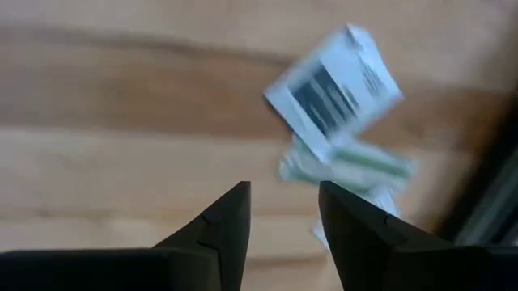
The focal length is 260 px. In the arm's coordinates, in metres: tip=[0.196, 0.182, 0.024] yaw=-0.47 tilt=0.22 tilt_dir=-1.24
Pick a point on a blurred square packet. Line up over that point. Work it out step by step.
Blurred square packet: pixel (332, 89)
Going straight down, the gripper lands at: (272, 146)
Gap right in the image: about 0.031 m
Gap up in the image: about 0.030 m
Image right, in the arm's axes = (cos(yaw), sin(yaw)) = (cos(-0.47), sin(-0.47)) = (0.892, -0.453)
Image up, in the arm's axes = (-sin(yaw), cos(yaw)) = (0.453, 0.892)
Move = gap right * image right + gap up * image up = 0.031 * (0.892, -0.453) + 0.030 * (0.453, 0.892) = (0.041, 0.013) m
Target = tip + move = (0.196, 0.182) + (0.041, 0.013) = (0.237, 0.195) m
Distance to move = sqrt(0.041^2 + 0.013^2) = 0.043 m
Lined up before moving (within 0.02 m)? 0.043 >= 0.02, so no
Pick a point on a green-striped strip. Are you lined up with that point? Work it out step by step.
Green-striped strip: pixel (348, 165)
Going straight down, the gripper lands at: (272, 146)
Gap right in the image: about 0.047 m
Gap up in the image: about -0.018 m
Image right, in the arm's axes = (cos(yaw), sin(yaw)) = (cos(-0.47), sin(-0.47)) = (0.892, -0.453)
Image up, in the arm's axes = (-sin(yaw), cos(yaw)) = (0.453, 0.892)
Move = gap right * image right + gap up * image up = 0.047 * (0.892, -0.453) + (-0.018) * (0.453, 0.892) = (0.034, -0.037) m
Target = tip + move = (0.196, 0.182) + (0.034, -0.037) = (0.230, 0.145) m
Distance to move = sqrt(0.034^2 + (-0.037)^2) = 0.050 m
Lined up (within 0.02 m)? 0.050 >= 0.02, so no
